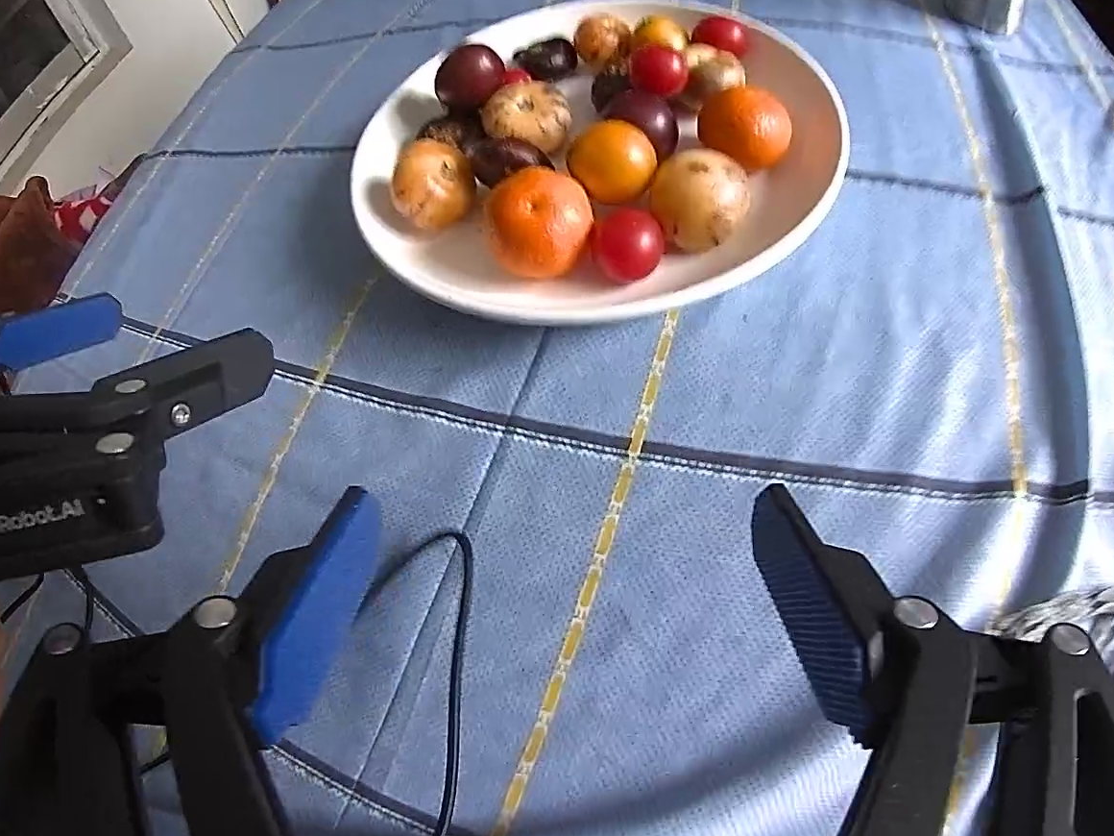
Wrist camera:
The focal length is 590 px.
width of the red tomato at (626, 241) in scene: 0.031 m
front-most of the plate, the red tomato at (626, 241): the red tomato
